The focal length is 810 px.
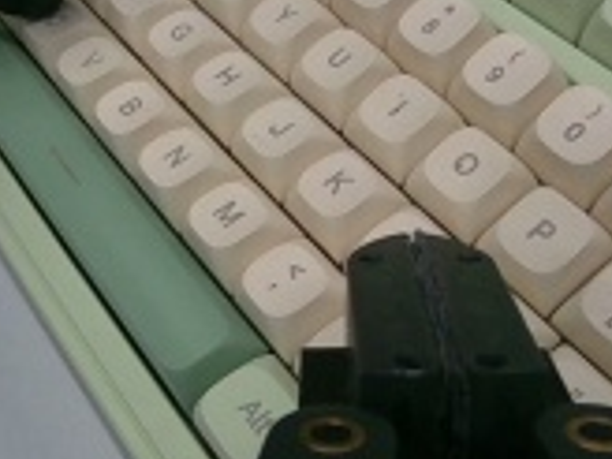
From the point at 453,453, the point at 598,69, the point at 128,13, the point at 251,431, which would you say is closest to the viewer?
the point at 453,453

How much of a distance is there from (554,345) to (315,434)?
0.236 ft

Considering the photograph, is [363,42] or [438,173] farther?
[363,42]

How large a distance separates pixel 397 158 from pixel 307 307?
0.04 metres

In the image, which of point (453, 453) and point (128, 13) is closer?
point (453, 453)

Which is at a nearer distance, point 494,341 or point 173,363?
point 494,341

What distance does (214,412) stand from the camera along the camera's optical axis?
13.2 cm

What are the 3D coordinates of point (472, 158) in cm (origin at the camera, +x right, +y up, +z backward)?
(3.0, 1.3, -14.5)

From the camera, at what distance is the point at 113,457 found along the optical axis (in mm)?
162

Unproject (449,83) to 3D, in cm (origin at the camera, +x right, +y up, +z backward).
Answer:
(2.8, 2.8, -15.9)

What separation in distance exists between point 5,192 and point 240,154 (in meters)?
0.05

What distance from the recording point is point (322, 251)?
0.15m

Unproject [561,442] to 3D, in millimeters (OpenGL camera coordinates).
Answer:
(21, -17, -64)

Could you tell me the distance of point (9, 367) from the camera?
0.18 m

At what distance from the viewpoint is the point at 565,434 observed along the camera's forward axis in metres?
0.07

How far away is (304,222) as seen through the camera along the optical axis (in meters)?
0.15

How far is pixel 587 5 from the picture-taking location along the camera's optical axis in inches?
6.11

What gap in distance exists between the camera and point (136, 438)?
0.460 feet

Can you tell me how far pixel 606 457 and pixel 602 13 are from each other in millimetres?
110

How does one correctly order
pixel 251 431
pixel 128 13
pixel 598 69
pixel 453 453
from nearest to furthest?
1. pixel 453 453
2. pixel 251 431
3. pixel 598 69
4. pixel 128 13

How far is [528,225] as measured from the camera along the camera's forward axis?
13.6 cm
